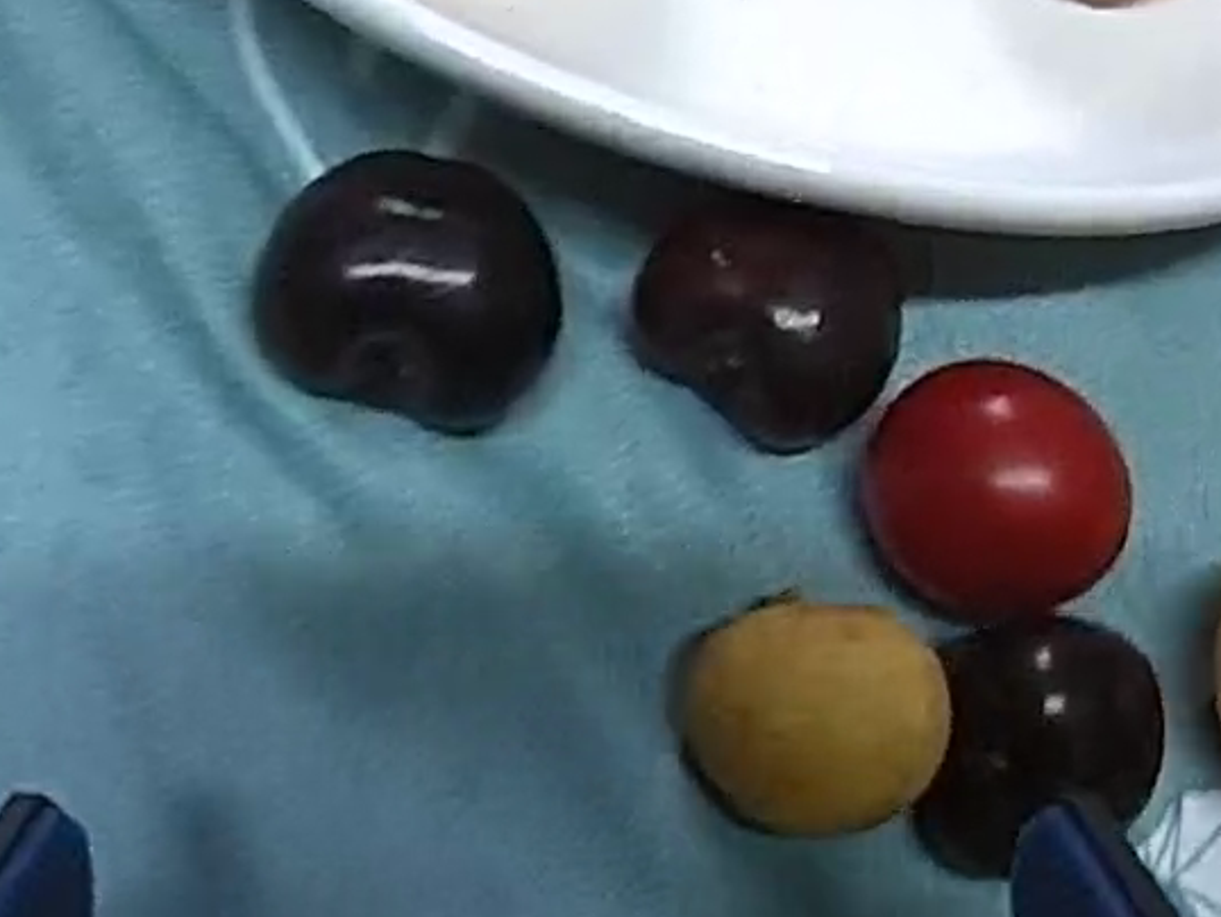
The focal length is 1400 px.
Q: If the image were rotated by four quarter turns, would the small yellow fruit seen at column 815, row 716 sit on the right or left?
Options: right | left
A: right
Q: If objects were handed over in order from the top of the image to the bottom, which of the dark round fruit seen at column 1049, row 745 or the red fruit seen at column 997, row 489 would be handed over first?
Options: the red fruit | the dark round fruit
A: the red fruit
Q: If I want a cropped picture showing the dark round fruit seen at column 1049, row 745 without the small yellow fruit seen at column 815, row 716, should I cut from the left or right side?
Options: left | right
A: left
